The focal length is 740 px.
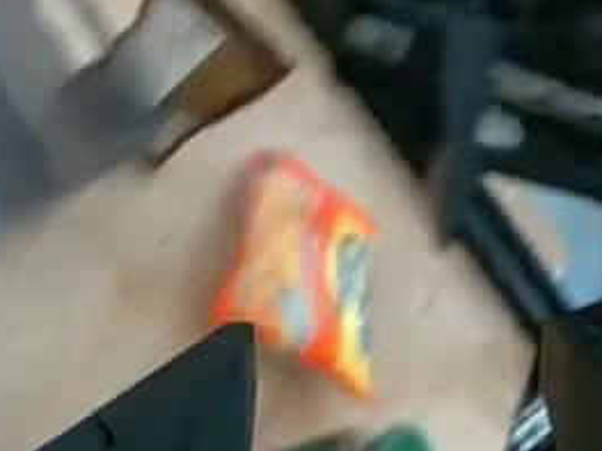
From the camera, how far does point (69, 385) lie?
35.2cm

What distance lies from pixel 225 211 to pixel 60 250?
118 mm

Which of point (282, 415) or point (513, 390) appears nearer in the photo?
point (282, 415)

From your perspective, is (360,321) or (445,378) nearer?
(360,321)

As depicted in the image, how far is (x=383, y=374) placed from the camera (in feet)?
1.666

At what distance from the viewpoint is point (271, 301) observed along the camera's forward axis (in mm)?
413

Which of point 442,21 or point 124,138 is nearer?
point 442,21

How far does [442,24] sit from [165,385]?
0.189m

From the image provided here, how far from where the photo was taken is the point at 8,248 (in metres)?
0.357

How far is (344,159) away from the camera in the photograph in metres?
0.577

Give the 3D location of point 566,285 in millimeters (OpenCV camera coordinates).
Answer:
(262, 59, 723)

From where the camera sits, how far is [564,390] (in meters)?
0.097

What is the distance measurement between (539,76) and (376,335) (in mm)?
289

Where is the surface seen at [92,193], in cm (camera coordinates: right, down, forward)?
(-11.2, -1.7, 40.4)

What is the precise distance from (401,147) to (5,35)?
346 millimetres

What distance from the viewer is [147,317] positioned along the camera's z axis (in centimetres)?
39.6

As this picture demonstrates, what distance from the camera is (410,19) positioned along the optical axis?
257 mm

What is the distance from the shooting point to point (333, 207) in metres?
0.500

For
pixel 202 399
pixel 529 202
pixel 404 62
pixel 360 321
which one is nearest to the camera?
pixel 202 399

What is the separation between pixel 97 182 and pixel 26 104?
55mm

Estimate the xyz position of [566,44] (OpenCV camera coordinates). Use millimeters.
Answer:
(93, -63, 254)

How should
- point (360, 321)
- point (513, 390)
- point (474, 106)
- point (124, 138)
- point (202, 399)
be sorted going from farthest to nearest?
point (513, 390) > point (360, 321) > point (124, 138) > point (474, 106) > point (202, 399)

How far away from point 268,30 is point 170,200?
0.200m
